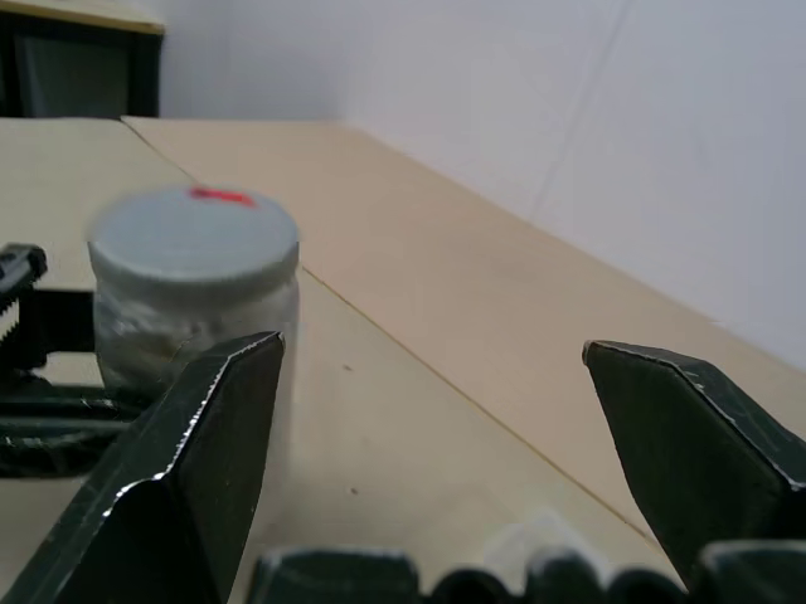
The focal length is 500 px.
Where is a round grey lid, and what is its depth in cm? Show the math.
Pixel: (183, 246)
Edge pixels: (88, 246), (297, 246)
Size in pixels = 297 − 88 = 209 px
Physical size ≈ 4.8 cm
Depth = focal length × physical size / size in pixels = 500 × 4.8 / 209 = 11.5 cm
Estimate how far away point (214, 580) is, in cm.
6.5
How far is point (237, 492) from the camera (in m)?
0.074
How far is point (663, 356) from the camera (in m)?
0.082
